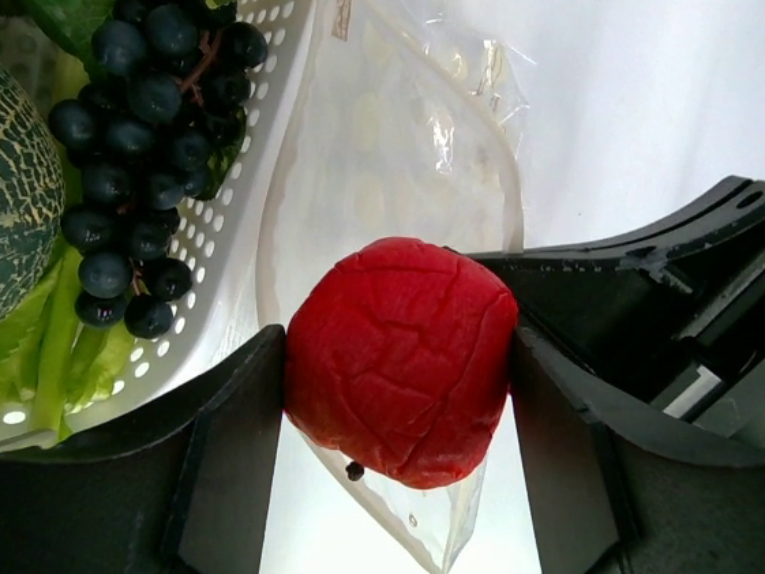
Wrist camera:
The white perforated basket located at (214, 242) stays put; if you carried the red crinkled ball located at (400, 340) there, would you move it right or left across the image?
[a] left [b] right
a
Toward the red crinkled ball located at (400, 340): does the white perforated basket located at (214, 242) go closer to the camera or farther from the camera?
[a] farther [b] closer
b
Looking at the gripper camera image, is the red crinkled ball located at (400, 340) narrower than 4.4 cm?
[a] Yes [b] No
b
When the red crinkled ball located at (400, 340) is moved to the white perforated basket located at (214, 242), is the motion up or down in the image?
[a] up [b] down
a
